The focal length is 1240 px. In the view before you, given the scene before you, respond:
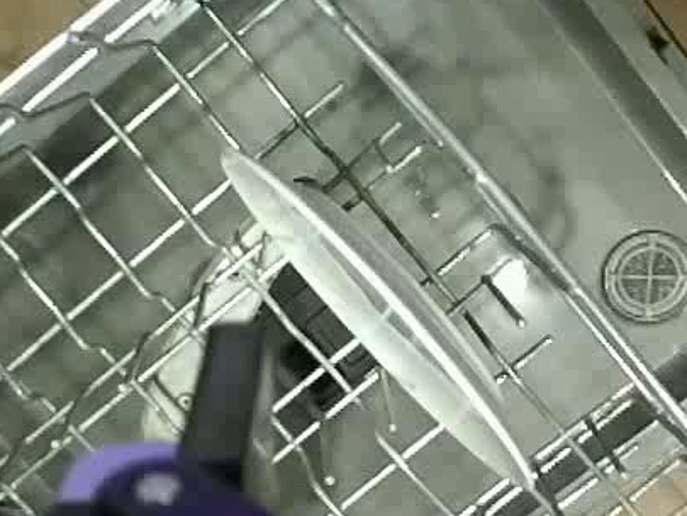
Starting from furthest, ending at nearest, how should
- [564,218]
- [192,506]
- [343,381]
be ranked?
[564,218], [343,381], [192,506]

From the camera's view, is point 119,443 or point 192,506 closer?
point 192,506

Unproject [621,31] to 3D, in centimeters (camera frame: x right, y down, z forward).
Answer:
(22.2, -18.1, 98.5)

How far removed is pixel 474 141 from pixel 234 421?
2.916 feet

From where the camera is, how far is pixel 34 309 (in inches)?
25.40

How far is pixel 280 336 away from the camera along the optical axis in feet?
2.171

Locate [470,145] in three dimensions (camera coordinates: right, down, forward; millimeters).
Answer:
(103, -91, 1004)

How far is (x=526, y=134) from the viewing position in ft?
3.294

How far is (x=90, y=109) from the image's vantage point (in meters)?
0.641

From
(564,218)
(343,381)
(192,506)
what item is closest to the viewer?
(192,506)

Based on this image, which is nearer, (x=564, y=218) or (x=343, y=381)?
(x=343, y=381)

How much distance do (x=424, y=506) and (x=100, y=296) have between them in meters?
0.203

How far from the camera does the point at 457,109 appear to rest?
99.7cm

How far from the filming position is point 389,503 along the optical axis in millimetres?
662

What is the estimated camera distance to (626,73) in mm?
993

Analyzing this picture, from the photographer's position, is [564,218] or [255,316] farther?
[564,218]

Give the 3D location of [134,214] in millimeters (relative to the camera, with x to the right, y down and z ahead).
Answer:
(-107, -22, 645)

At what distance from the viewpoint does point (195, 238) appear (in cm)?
65.0

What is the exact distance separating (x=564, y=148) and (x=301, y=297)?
41.9cm

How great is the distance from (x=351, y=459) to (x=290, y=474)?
0.034 m

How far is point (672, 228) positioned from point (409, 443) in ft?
1.505

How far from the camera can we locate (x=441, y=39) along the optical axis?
3.226 feet

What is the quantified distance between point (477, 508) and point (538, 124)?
43.6 cm
